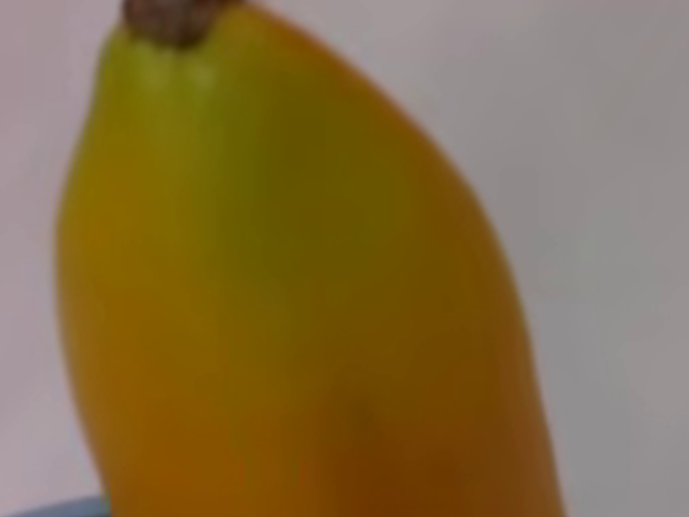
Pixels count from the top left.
i need the depth for the spot at (563, 386)
a. 22.1cm
b. 32.1cm
b
i need the depth for the spot at (598, 367)
a. 14.3cm
b. 21.4cm
c. 9.6cm
d. 32.1cm
d
i need the depth for the spot at (593, 12)
a. 72.6cm
b. 141.1cm
c. 274.0cm
d. 37.4cm
d
i need the depth for the spot at (28, 130)
a. 41.9cm
b. 90.4cm
c. 19.4cm
d. 195.0cm
a
i need the depth for the spot at (466, 103)
a. 37.3cm
b. 119.0cm
c. 66.6cm
d. 212.6cm
a
